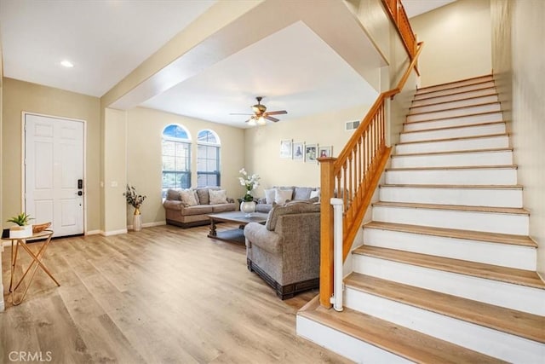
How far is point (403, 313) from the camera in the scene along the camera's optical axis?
1664mm

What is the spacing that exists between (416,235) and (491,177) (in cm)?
104

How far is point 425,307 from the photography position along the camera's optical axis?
1.58 m

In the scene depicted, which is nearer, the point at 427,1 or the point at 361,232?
the point at 361,232

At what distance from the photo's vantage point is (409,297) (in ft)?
5.56

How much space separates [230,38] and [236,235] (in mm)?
3678

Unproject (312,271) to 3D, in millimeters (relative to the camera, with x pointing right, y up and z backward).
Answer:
(442, -976, -2682)

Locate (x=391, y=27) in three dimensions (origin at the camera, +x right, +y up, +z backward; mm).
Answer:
(1627, 2111, -3365)

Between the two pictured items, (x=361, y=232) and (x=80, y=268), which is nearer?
(x=361, y=232)

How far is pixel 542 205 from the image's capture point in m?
1.54

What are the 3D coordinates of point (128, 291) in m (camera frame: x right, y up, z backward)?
(-1.55, -1.18, -2.64)

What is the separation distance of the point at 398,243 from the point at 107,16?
381 centimetres

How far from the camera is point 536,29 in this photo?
5.39 feet

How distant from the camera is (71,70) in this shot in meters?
4.02

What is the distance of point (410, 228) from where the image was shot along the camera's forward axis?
215cm

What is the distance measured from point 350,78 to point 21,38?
473 centimetres

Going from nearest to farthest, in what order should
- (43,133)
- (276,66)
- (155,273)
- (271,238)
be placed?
1. (271,238)
2. (155,273)
3. (276,66)
4. (43,133)

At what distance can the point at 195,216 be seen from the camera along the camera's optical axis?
612 cm

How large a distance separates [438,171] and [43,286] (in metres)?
4.54

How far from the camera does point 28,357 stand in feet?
5.49

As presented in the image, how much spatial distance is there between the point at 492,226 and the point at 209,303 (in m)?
2.57

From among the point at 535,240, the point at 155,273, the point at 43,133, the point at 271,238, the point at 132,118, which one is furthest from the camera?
the point at 132,118

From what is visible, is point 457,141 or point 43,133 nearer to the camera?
point 457,141
